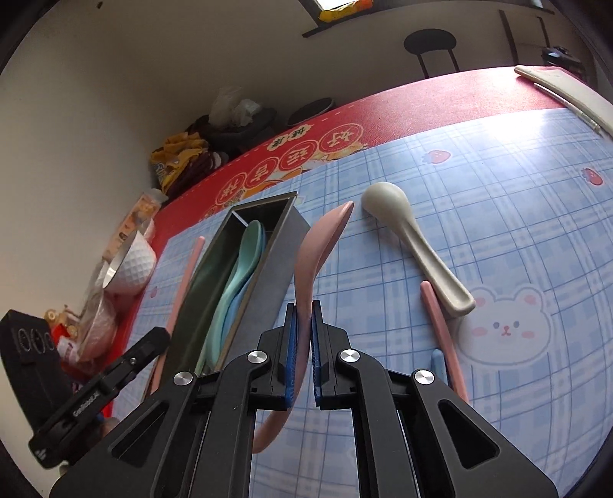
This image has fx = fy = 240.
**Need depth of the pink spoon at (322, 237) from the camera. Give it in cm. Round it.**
About 11 cm.

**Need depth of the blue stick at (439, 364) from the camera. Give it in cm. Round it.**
About 10 cm.

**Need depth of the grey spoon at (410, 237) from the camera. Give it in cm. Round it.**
About 15 cm.

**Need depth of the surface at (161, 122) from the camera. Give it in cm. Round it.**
About 89 cm.

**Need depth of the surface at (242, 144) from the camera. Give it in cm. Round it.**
About 88 cm.

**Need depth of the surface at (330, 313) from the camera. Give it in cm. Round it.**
About 16 cm.

